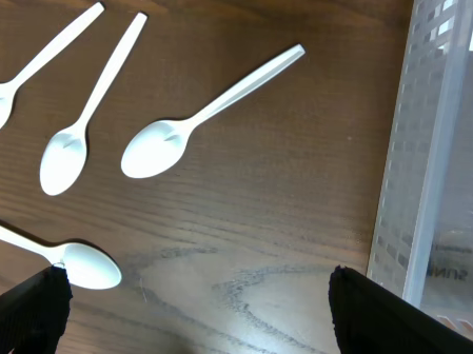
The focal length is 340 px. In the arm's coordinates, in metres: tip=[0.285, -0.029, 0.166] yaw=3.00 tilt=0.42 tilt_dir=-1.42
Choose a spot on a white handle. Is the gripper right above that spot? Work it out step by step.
White handle: at (85, 18)
Spot straight below the gripper: (223, 196)
Offset right in the picture: about -0.113 m
Offset up in the picture: about 0.142 m
Picture right, in the arm's axes = (cos(yaw), sin(yaw)) = (cos(3.00), sin(3.00)) = (-0.990, 0.141)
Picture up, in the arm's axes = (-sin(yaw), cos(yaw)) = (-0.141, -0.990)
Move = offset right * picture right + offset up * picture up = -0.113 * (-0.990, 0.141) + 0.142 * (-0.141, -0.990) = (0.092, -0.157) m
Target = tip + move = (0.285, -0.029) + (0.092, -0.157) = (0.377, -0.186) m
Length of the move = sqrt(0.092^2 + (-0.157)^2) = 0.182 m
Lined up (within 0.02 m)? 0.182 >= 0.02, so no
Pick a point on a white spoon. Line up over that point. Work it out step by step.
White spoon: at (64, 155)
Spot straight below the gripper: (223, 196)
Offset right in the picture: about -0.133 m
Offset up in the picture: about 0.032 m
Picture right, in the arm's axes = (cos(yaw), sin(yaw)) = (cos(3.00), sin(3.00)) = (-0.990, 0.141)
Picture up, in the arm's axes = (-sin(yaw), cos(yaw)) = (-0.141, -0.990)
Move = offset right * picture right + offset up * picture up = -0.133 * (-0.990, 0.141) + 0.032 * (-0.141, -0.990) = (0.127, -0.050) m
Target = tip + move = (0.285, -0.029) + (0.127, -0.050) = (0.412, -0.079) m
Length of the move = sqrt(0.127^2 + (-0.050)^2) = 0.136 m
Lined up before the move (within 0.02 m)? 0.136 >= 0.02, so no
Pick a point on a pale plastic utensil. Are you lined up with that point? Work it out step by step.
Pale plastic utensil: at (93, 271)
Spot straight below the gripper: (223, 196)
Offset right in the picture: about -0.111 m
Offset up in the picture: about -0.067 m
Picture right, in the arm's axes = (cos(yaw), sin(yaw)) = (cos(3.00), sin(3.00)) = (-0.990, 0.141)
Picture up, in the arm's axes = (-sin(yaw), cos(yaw)) = (-0.141, -0.990)
Move = offset right * picture right + offset up * picture up = -0.111 * (-0.990, 0.141) + (-0.067) * (-0.141, -0.990) = (0.119, 0.051) m
Target = tip + move = (0.285, -0.029) + (0.119, 0.051) = (0.404, 0.022) m
Length of the move = sqrt(0.119^2 + 0.051^2) = 0.129 m
Lined up (within 0.02 m)? 0.129 >= 0.02, so no
